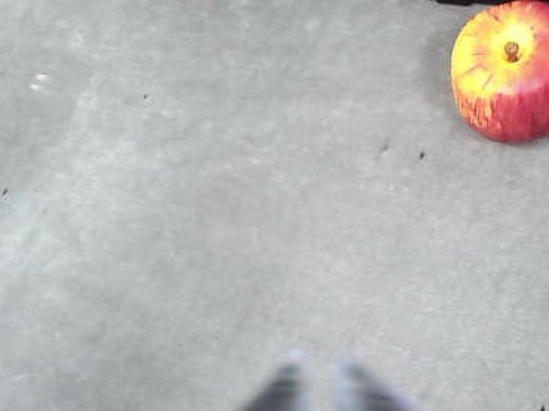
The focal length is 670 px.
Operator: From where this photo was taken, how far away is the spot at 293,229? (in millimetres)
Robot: 406 mm from the camera.
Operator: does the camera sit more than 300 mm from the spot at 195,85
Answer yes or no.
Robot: yes
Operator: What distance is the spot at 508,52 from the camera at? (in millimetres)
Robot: Approximately 345 mm.
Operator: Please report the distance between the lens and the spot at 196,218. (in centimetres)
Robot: Close to 43.3 cm.
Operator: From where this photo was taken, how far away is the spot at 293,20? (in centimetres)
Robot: That's 49.6 cm.
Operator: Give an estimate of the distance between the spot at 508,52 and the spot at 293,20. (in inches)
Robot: Somewhere around 7.6 in.
